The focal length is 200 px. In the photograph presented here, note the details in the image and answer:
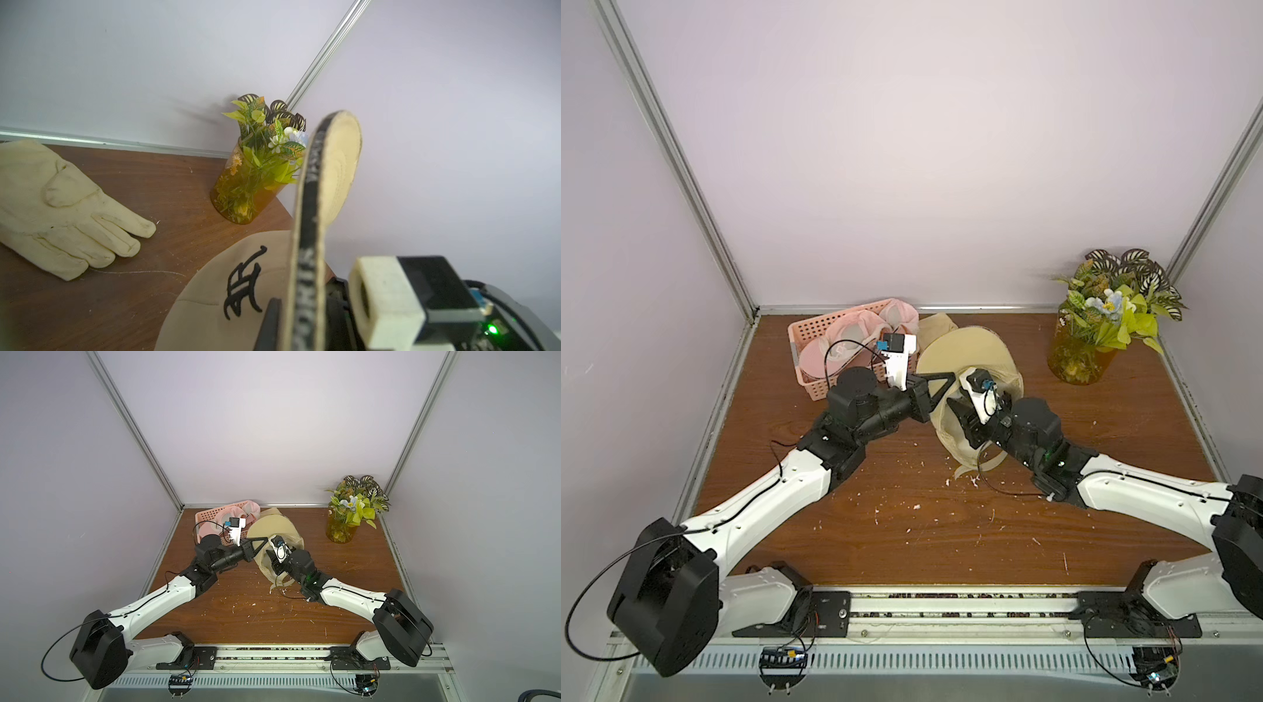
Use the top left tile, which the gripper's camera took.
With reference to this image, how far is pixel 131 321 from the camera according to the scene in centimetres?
26.7

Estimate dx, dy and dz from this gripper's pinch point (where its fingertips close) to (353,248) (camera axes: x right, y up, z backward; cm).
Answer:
(24.2, -13.0, -56.1)

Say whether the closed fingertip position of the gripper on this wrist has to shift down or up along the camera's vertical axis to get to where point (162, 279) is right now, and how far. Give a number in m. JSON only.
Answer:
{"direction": "down", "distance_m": 0.085}

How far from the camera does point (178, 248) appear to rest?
1.233ft

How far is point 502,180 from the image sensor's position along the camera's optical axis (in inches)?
18.49

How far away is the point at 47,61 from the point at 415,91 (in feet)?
2.498

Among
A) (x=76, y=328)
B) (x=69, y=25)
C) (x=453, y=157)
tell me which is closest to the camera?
(x=76, y=328)

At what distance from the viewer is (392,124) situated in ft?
1.870

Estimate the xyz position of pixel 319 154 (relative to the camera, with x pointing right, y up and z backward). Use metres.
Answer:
(0.014, 0.012, -0.073)

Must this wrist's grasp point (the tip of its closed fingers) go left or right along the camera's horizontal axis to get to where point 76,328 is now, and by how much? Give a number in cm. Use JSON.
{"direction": "left", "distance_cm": 24.3}

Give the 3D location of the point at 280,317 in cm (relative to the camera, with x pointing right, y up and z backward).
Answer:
(0.0, -4.6, -7.6)

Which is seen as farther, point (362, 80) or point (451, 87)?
point (362, 80)

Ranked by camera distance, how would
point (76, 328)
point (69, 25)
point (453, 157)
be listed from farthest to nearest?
1. point (453, 157)
2. point (69, 25)
3. point (76, 328)

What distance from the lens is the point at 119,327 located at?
0.256 meters

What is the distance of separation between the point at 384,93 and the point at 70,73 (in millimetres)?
697

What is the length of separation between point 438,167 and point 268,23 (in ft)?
1.795

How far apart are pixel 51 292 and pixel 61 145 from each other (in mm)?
266

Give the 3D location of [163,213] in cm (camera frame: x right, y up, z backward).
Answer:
(-24.1, -4.4, -40.2)

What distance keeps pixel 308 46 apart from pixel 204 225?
1.833 feet

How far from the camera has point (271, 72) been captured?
0.568 meters

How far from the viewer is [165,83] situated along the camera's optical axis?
1.378 feet

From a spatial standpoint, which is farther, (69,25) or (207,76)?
(207,76)

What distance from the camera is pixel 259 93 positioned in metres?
0.599

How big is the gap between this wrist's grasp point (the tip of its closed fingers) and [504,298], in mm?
170

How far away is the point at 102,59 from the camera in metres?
0.335

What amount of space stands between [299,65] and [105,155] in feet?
1.833

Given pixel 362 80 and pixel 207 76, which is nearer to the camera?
pixel 207 76
